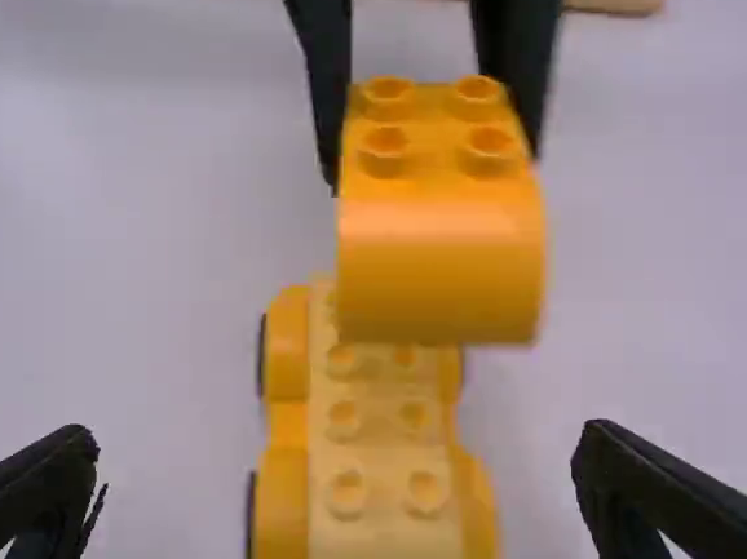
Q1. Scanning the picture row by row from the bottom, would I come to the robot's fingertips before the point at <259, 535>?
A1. no

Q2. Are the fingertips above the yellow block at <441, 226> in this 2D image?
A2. no

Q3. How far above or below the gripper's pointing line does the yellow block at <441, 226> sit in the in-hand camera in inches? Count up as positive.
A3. 1.7

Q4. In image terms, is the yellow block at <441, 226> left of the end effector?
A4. no

